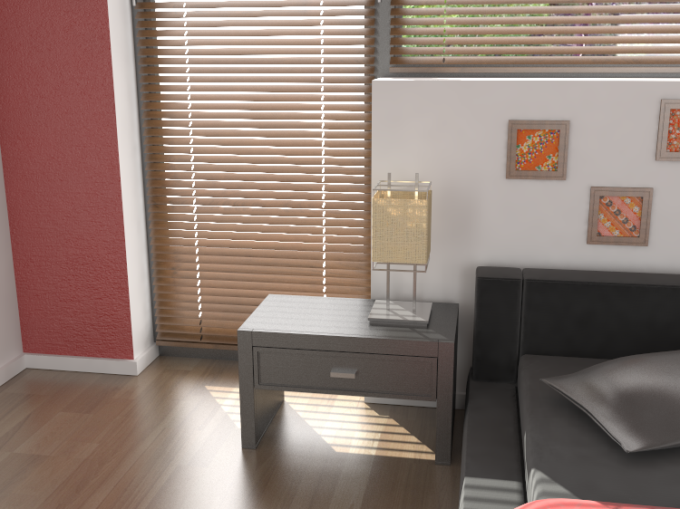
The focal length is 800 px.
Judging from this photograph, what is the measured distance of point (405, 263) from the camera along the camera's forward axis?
2600mm

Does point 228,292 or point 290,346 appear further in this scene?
point 228,292

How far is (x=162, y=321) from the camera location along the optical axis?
11.3 feet

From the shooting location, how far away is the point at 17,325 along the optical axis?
336cm

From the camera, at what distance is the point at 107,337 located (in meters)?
3.32

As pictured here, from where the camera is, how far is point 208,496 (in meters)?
2.42

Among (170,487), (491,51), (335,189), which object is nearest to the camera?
(170,487)

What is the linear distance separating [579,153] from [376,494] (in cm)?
131

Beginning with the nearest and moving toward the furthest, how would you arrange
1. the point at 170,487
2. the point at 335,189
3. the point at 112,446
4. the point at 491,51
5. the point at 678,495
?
the point at 678,495 < the point at 170,487 < the point at 112,446 < the point at 491,51 < the point at 335,189

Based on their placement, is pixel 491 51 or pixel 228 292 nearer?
pixel 491 51

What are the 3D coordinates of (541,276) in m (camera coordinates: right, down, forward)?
(0.67, 0.07, 2.67)

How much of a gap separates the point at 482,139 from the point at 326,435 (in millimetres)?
1156

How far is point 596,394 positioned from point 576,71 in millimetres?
1267

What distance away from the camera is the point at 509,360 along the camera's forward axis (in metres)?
2.74

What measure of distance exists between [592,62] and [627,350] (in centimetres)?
103

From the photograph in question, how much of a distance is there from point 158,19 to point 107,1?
10.4 inches

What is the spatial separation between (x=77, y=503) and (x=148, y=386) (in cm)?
85

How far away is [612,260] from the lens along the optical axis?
9.12 feet

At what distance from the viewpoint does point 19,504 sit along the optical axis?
2.38m

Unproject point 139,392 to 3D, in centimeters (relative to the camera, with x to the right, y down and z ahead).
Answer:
(-79, 54, 316)

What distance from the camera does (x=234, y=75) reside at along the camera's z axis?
10.3ft

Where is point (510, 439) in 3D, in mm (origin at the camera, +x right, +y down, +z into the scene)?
(501, 547, 2371)

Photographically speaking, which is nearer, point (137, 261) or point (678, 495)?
point (678, 495)
